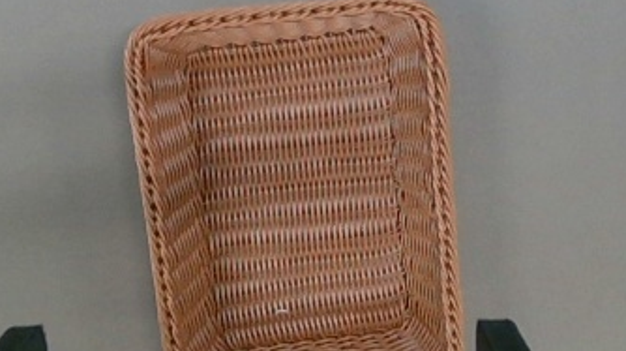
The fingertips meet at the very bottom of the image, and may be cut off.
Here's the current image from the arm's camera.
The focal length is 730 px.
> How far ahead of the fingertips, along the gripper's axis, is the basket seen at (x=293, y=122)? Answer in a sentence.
The axial distance from the jaws to the basket seen at (x=293, y=122) is 17.5 in.
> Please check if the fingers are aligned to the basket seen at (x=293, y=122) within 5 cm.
yes
